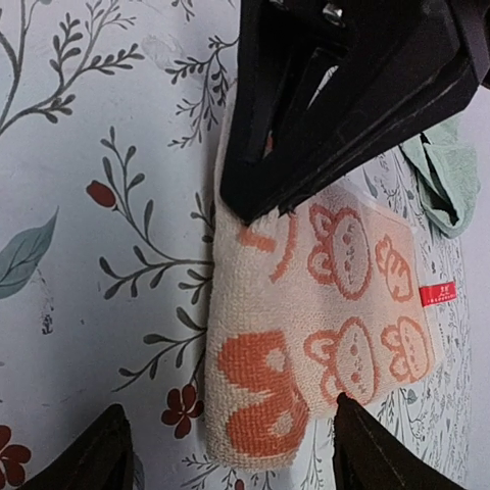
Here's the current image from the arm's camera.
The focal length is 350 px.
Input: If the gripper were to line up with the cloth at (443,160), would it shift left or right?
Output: right
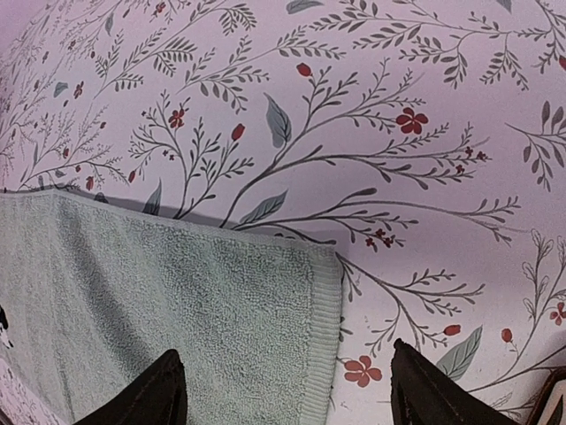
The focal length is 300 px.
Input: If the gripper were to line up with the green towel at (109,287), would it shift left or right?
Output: left
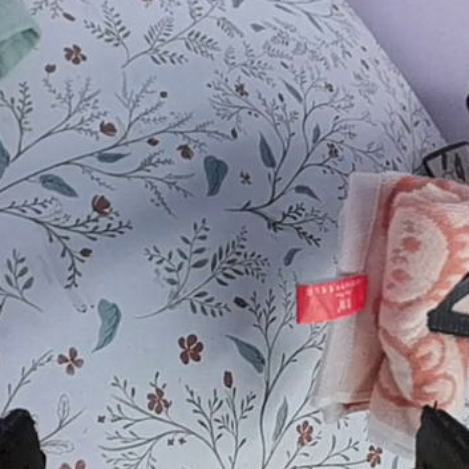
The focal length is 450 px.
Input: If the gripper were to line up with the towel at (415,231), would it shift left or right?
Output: right
